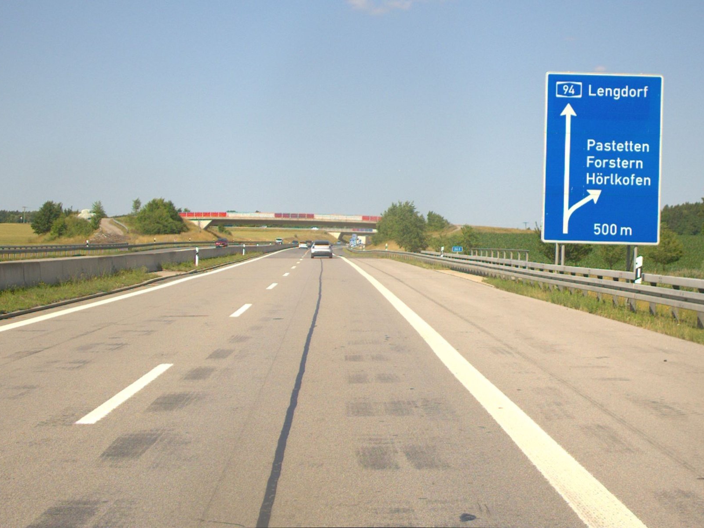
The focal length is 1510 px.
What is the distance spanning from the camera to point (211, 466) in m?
10.4

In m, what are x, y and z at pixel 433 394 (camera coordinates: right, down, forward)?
(0.83, 1.32, 15.35)

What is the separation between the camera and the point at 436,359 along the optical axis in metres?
19.8

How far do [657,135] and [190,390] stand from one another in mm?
36614

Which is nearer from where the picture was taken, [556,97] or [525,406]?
[525,406]

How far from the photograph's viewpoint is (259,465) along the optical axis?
10.4 meters

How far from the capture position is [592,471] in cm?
1023

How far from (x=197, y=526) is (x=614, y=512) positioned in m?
2.53

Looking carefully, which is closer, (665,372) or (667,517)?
(667,517)

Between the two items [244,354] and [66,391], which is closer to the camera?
[66,391]

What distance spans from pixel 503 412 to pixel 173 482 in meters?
4.98

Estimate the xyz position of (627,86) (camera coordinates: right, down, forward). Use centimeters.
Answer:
(912, -582, 4975)

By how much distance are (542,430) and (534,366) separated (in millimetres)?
6322

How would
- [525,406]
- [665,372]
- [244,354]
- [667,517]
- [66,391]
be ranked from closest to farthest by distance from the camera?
[667,517]
[525,406]
[66,391]
[665,372]
[244,354]

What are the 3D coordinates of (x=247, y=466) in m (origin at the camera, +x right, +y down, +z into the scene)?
(-0.72, 1.39, 10.42)

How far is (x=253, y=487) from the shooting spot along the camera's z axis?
9.57m

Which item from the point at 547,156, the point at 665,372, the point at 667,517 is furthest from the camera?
the point at 547,156

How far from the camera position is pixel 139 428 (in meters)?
12.5

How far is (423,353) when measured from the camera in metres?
20.7

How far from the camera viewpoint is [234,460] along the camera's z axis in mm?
10696

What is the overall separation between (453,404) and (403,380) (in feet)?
8.20

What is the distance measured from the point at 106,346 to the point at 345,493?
43.1 feet

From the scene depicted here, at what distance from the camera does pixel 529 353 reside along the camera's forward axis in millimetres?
20739
